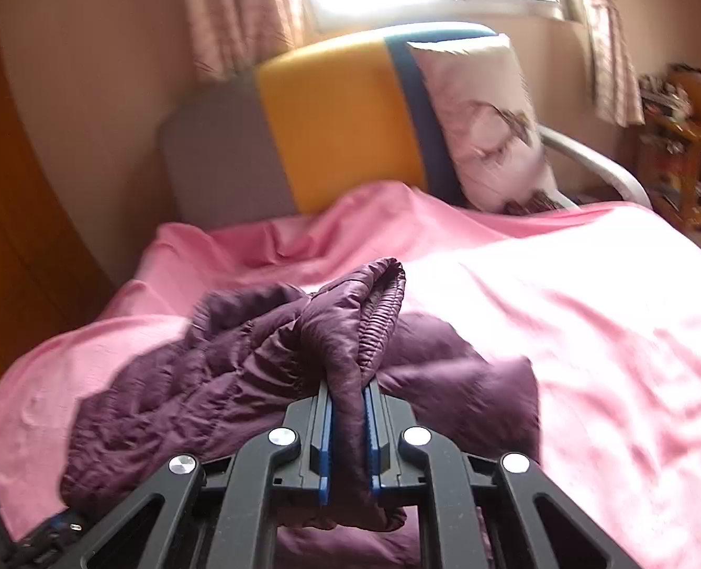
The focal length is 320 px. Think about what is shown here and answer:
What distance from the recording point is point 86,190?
1.00m

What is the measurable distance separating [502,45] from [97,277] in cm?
185.3

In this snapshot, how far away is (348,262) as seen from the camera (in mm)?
741

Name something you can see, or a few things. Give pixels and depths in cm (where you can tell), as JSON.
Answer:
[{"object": "headboard", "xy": [334, 124], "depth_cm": 78.8}, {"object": "pillow", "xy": [486, 124], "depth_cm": 69.1}, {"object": "bedspread", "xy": [606, 338], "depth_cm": 23.7}, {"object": "jacket", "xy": [240, 364]}]

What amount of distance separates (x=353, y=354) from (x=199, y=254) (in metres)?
0.84

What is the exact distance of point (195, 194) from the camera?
84.2 centimetres

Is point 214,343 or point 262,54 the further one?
point 262,54

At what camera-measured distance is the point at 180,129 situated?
778 mm

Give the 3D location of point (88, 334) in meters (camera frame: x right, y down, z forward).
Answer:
(-0.524, 0.096, 0.487)

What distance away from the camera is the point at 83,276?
114.4 cm

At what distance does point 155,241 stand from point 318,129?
544mm

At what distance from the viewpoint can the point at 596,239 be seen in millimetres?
334

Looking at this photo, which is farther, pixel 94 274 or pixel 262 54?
pixel 94 274

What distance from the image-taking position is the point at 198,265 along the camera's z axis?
0.82m

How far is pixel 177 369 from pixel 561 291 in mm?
412

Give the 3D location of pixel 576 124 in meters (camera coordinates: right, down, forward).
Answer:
(0.957, -0.683, 0.995)

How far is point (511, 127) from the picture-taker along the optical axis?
0.69 m

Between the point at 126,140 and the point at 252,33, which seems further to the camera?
the point at 126,140
